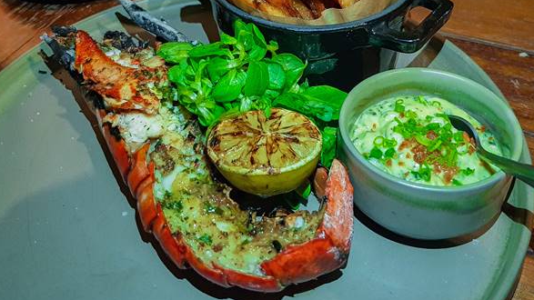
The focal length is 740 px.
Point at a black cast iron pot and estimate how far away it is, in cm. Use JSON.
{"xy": [347, 38], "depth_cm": 37.8}
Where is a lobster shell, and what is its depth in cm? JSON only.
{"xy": [273, 268], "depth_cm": 32.1}
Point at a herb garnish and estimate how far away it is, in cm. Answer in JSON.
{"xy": [248, 82], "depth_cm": 37.1}
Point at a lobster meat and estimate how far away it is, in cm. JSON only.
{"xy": [196, 182], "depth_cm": 36.7}
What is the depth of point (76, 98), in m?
0.425
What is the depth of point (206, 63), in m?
0.380
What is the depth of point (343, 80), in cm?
40.4
